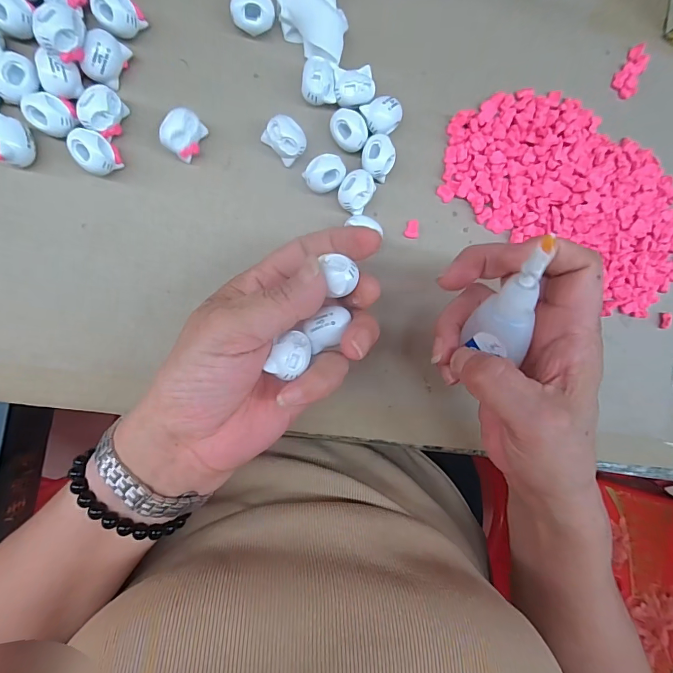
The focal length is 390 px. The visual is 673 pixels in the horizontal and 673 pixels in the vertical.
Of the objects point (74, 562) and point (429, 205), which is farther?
point (429, 205)

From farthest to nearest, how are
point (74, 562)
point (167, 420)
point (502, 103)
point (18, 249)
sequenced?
point (502, 103)
point (18, 249)
point (74, 562)
point (167, 420)

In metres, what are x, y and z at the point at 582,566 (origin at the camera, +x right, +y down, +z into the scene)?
(0.140, 0.131, 0.224)

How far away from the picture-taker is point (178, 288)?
0.825 ft

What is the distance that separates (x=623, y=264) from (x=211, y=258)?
0.283 meters

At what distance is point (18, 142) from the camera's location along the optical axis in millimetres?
220

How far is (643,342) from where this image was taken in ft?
0.965

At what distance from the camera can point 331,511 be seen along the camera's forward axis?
0.830 ft

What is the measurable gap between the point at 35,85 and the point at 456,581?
14.54 inches

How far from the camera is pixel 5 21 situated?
0.219m

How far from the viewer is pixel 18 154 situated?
221 mm

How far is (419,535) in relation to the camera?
10.25 inches

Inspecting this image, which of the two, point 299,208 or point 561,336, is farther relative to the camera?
point 299,208

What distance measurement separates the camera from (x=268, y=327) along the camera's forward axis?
0.184m

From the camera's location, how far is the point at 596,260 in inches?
7.20

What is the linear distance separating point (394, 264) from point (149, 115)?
18.1 cm

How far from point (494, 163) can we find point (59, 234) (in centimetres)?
28.0

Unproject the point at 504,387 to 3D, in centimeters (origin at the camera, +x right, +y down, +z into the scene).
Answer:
(7.6, 2.3, 17.9)

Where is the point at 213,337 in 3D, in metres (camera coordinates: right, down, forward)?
(-0.055, 0.001, 0.175)

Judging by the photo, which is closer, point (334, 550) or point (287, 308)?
point (287, 308)

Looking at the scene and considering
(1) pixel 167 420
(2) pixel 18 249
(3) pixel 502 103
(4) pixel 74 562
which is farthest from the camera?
(3) pixel 502 103

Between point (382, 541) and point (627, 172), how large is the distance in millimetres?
299

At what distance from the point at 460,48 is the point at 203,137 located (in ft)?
0.614
